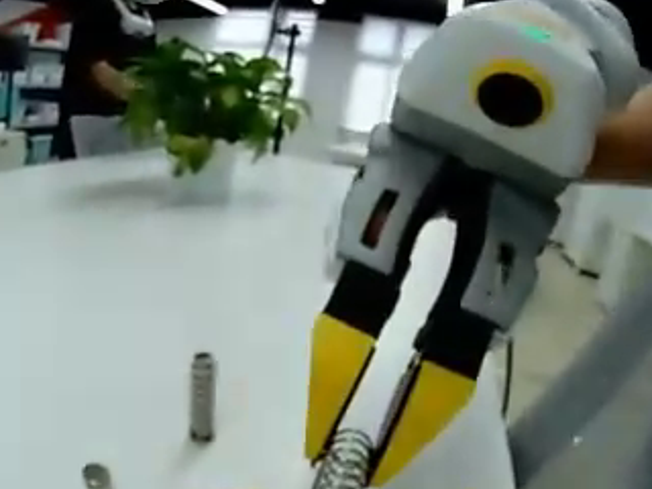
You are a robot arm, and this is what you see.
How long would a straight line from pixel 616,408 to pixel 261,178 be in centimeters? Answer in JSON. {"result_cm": 111.2}
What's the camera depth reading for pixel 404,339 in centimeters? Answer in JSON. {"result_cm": 40.3}
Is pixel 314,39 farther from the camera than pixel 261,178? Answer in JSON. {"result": true}
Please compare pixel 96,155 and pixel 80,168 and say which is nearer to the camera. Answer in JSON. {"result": "pixel 80,168"}
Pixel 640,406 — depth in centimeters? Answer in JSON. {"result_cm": 21.4}
